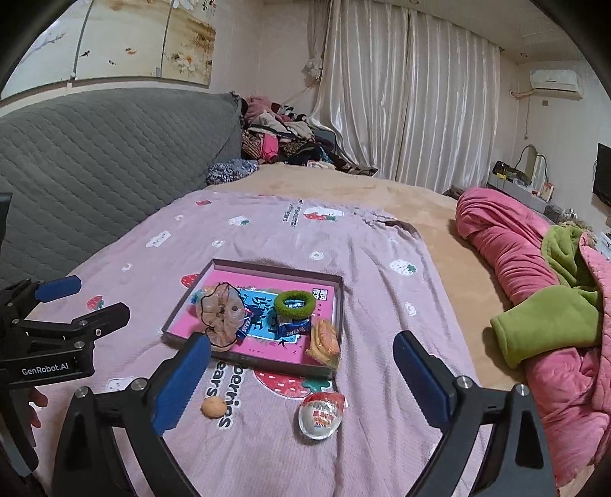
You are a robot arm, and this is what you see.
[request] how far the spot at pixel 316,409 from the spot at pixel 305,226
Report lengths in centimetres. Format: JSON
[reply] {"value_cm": 56.3}
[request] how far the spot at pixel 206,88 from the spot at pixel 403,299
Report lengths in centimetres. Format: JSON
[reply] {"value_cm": 189.2}
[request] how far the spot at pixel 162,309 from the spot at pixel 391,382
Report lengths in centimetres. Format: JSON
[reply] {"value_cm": 45.0}
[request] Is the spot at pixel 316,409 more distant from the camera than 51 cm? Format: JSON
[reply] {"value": false}
